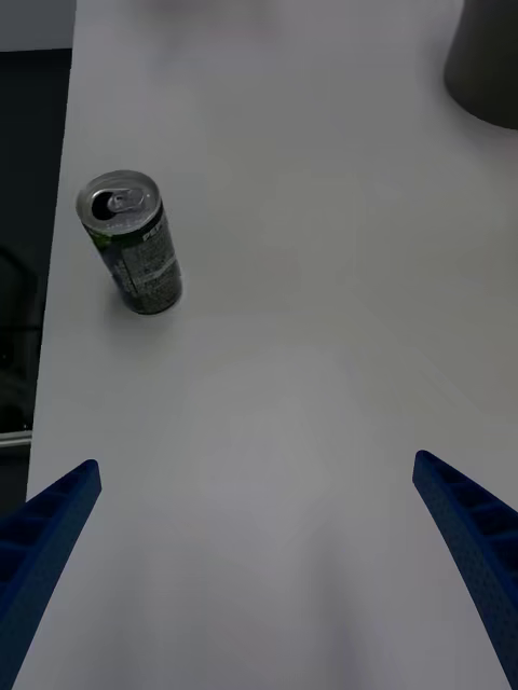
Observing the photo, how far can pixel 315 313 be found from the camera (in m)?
0.34

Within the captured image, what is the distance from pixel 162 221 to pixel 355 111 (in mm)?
302

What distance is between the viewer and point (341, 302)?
0.35 m

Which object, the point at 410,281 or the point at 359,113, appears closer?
the point at 410,281

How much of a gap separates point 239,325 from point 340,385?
91mm

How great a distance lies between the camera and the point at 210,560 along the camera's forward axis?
265mm

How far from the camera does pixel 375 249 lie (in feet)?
1.22

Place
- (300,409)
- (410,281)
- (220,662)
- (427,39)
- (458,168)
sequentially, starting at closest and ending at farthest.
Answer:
1. (220,662)
2. (300,409)
3. (410,281)
4. (458,168)
5. (427,39)

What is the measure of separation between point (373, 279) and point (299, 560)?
0.740ft

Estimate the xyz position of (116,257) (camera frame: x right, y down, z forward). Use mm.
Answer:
(-88, -58, 269)

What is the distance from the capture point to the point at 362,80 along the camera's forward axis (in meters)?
0.47

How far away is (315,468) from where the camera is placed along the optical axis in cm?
29.0

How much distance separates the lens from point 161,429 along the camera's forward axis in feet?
0.98

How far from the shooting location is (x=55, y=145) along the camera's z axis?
55.89 inches

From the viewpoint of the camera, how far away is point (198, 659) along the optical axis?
0.24m

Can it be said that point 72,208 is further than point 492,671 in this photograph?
Yes

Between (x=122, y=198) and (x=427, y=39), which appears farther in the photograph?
(x=427, y=39)

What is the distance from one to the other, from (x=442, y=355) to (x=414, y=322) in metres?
0.03

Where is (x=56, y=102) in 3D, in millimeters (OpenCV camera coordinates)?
(-707, -878, 1497)

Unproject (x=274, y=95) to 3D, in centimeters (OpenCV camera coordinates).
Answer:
(2.2, -27.4, 45.5)

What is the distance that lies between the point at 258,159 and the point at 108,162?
146mm

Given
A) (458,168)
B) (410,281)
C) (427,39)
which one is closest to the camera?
(410,281)

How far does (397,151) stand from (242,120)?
163 mm
